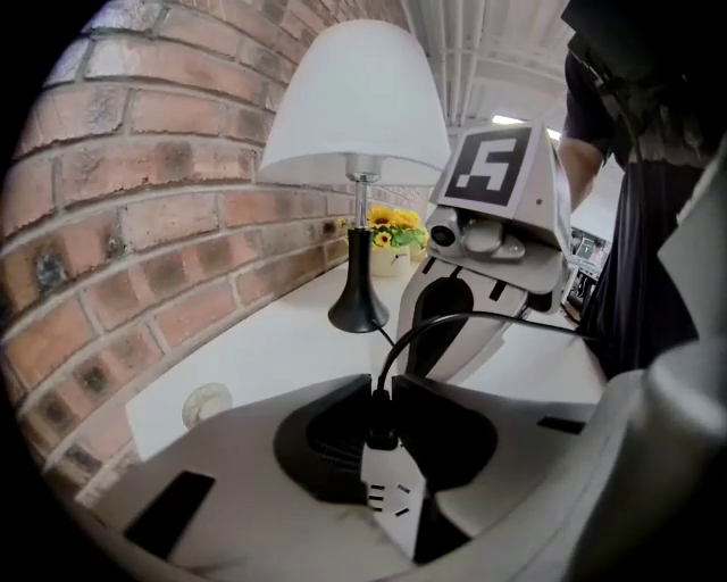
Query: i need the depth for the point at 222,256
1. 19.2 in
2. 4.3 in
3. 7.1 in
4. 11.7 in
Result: 3
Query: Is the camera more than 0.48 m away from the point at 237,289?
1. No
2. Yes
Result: 1
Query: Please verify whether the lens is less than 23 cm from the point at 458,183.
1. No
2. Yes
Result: 2
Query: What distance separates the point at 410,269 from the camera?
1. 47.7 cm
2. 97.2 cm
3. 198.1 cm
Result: 1
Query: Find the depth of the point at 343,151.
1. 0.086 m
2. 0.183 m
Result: 1
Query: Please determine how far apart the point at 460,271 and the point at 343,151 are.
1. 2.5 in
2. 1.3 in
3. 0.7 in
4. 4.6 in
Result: 4
